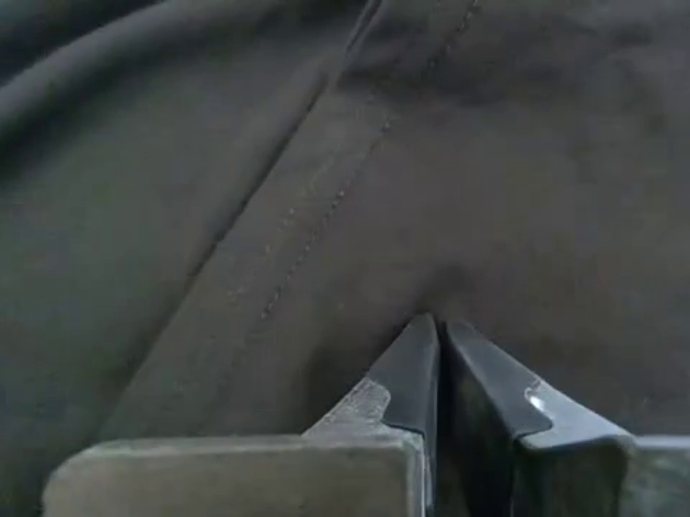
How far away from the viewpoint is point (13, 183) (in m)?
0.12

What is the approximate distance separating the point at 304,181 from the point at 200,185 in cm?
2.5

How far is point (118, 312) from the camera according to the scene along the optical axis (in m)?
0.11

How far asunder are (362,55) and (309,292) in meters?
0.06

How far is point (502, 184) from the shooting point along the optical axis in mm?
110

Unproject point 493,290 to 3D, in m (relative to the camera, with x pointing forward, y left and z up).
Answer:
(0.106, -0.035, -0.008)

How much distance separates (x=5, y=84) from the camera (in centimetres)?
11.9

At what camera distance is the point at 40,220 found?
0.12m

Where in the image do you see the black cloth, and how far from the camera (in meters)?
[426, 293], 0.106 meters

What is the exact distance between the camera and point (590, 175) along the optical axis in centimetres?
11.0

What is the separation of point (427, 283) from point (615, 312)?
0.151 feet

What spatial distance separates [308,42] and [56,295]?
84 millimetres

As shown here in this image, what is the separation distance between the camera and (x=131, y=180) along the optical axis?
117 millimetres

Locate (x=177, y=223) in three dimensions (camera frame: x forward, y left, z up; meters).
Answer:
(0.113, 0.038, 0.008)

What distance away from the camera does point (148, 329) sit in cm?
11.1
